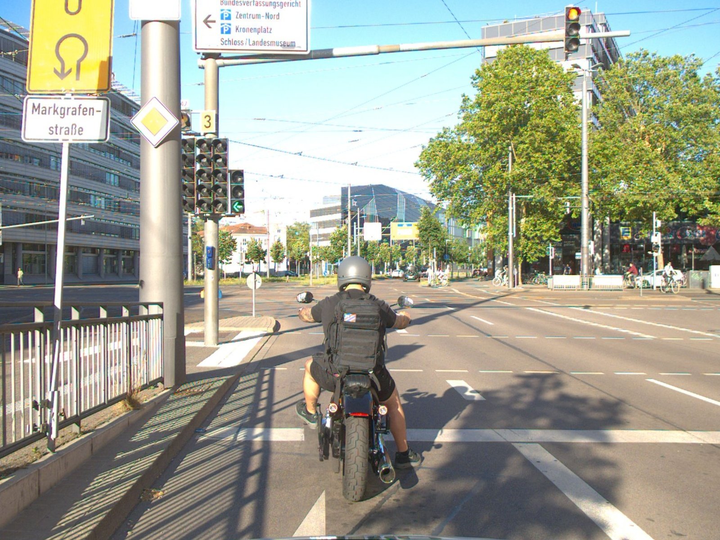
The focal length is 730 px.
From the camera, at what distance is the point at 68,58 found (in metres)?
5.16

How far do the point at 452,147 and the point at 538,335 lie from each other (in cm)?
4727

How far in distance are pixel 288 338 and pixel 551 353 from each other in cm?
543

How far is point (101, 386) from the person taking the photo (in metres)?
5.86

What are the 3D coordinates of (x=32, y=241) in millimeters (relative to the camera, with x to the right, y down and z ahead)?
(-34949, -2919, 76793)

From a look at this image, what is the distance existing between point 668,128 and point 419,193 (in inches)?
1172

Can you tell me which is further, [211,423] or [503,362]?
[503,362]

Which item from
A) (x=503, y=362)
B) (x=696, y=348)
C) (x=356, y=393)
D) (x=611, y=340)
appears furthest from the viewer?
(x=611, y=340)

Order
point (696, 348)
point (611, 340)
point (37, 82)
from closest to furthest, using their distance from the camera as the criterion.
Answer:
1. point (37, 82)
2. point (696, 348)
3. point (611, 340)

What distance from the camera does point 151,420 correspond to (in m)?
6.62

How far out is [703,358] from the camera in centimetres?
1327

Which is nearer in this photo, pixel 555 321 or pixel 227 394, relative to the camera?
pixel 227 394

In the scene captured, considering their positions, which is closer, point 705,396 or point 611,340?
point 705,396

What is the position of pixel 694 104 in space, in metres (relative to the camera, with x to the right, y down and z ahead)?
(29.55, -13.98, 64.77)

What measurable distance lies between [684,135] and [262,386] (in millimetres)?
60260

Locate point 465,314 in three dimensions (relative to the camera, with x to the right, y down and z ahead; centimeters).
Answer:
(354, 142, 2439)

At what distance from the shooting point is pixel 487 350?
13.9m

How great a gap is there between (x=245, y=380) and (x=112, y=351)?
12.3ft

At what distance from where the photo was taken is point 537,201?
6276 cm

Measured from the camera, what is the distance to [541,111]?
200ft

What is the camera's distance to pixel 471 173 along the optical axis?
62.1m

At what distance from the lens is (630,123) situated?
210ft

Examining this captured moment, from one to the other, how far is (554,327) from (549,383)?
32.4 ft
